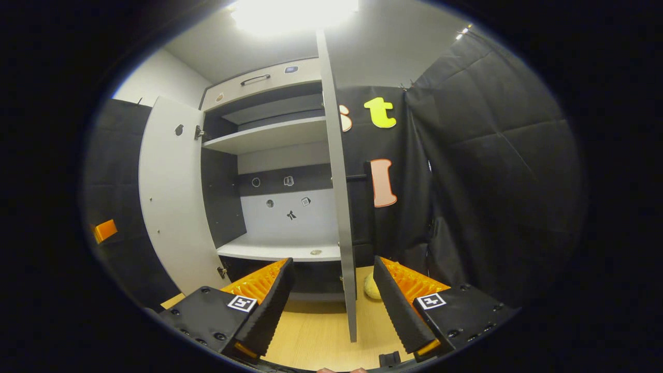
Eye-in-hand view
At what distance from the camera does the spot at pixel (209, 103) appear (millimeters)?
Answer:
444 mm
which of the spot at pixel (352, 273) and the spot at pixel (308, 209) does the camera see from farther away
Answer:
the spot at pixel (308, 209)
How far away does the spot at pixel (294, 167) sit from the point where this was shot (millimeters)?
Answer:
732 mm
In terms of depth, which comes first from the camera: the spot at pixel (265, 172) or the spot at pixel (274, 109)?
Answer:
the spot at pixel (274, 109)
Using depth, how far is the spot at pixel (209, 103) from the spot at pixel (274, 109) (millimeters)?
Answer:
299 mm
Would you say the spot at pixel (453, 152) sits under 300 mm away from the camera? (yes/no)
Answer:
no
